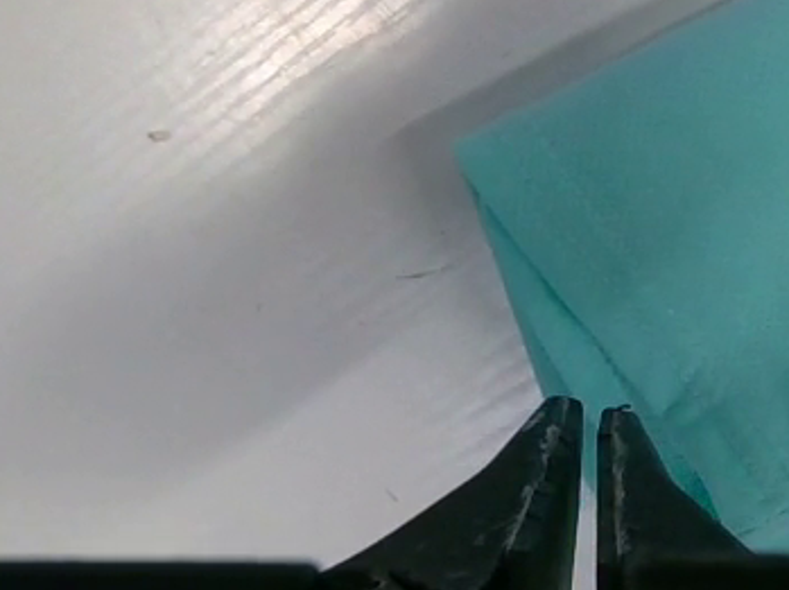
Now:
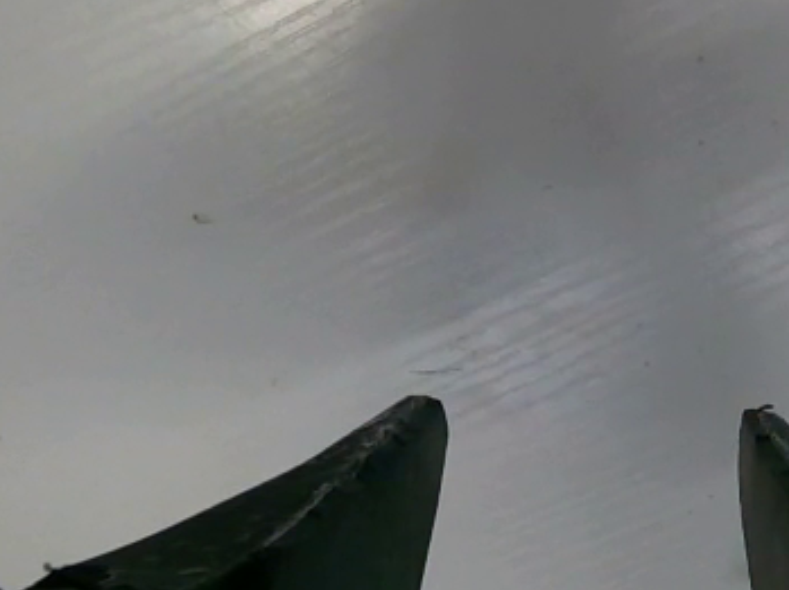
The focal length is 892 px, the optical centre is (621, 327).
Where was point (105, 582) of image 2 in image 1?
on the gripper
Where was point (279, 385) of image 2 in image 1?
[264, 310]
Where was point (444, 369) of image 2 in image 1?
[431, 270]
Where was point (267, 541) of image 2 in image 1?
on the gripper
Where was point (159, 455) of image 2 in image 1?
[153, 405]
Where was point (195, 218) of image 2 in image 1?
[152, 135]
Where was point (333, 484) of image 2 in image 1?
on the gripper
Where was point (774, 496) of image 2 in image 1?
on the gripper
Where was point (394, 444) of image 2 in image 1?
on the gripper
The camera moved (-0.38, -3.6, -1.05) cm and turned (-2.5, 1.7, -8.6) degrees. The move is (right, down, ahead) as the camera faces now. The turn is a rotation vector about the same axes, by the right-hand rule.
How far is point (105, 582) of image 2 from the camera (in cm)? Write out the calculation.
In image 1: it moves with the camera, so can't triangulate
Estimated depth: about 7.3 cm
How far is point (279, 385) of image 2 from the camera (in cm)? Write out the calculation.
In image 1: (264, 310)
Lens distortion: small
Without the rotation = (264, 310) rotated by (2.5, -1.7, 8.6) degrees = (241, 215)
Disparity in y = 215 - 385 = -170 px
Pixels from centre = 215 - 327 = -112 px
Depth = (focal length * move down - pixels from centre * move ahead) / disparity = (892 * (-3.6) - (-112) * (-1.05)) / (-170) = (-3211.2 - 117.6) / (-170) = -3328.8 / (-170) = 19.6 cm
